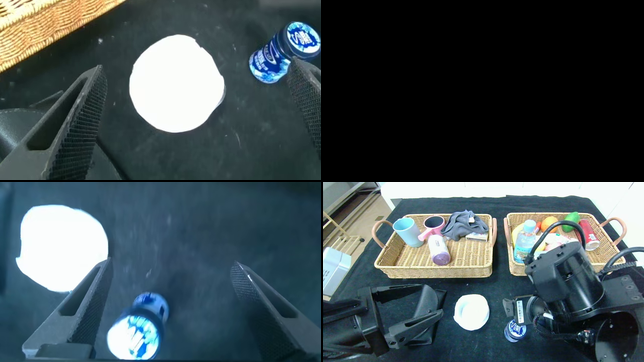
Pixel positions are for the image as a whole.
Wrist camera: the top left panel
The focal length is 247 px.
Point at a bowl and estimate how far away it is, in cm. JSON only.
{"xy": [177, 82], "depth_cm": 26.8}
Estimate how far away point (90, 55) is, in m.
0.278
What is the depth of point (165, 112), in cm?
26.7
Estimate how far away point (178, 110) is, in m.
0.267
